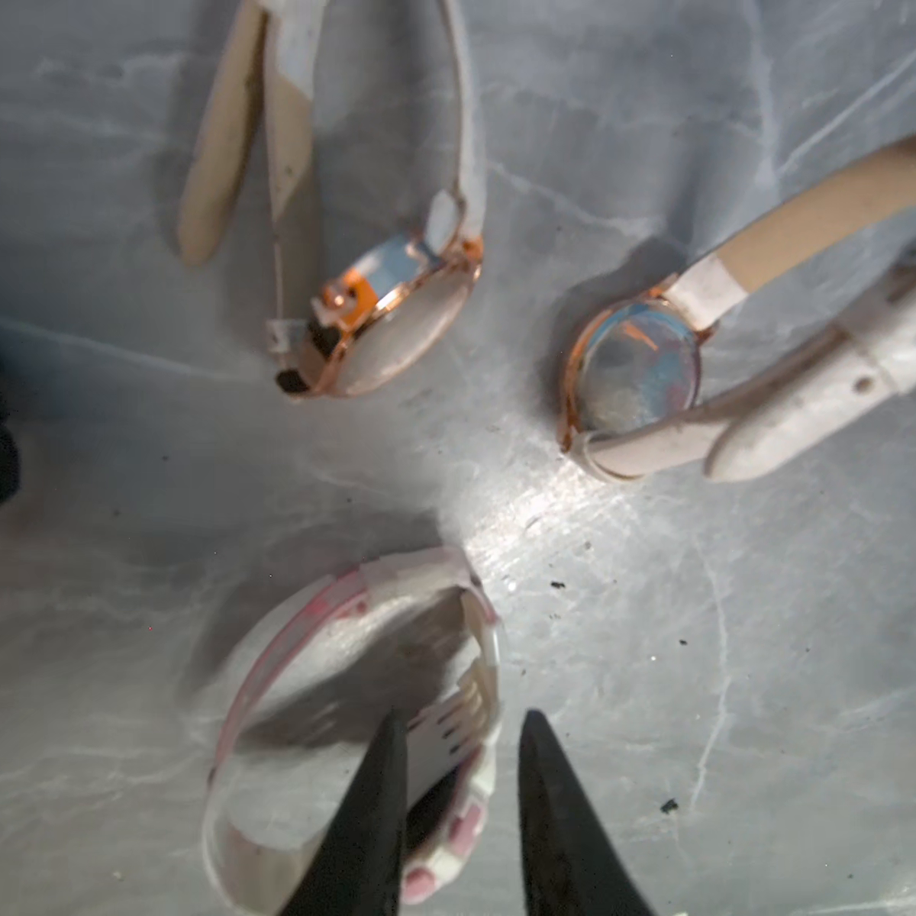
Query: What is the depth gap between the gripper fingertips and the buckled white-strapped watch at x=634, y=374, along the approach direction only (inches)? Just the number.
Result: 1.4
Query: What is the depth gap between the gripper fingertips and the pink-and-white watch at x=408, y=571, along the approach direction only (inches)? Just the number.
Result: 0.7
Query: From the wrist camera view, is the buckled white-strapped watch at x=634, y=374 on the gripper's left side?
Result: No.
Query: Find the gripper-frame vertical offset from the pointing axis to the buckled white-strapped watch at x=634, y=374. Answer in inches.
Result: up: 2.2
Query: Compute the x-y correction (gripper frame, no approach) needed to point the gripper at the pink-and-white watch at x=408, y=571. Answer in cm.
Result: left: 1.2 / up: 2.2
